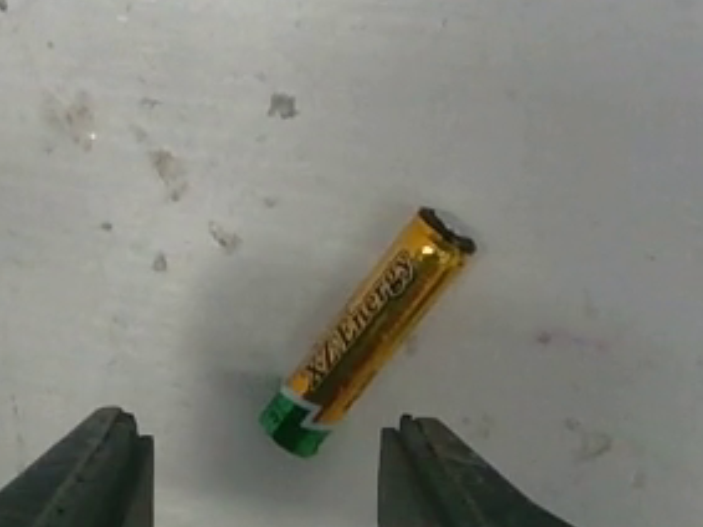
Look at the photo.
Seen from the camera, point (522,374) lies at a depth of 17 cm.
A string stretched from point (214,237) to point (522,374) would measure 5 cm.
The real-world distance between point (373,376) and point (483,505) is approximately 7 cm.
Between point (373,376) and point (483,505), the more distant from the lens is point (373,376).
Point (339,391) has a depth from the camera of 16 cm.
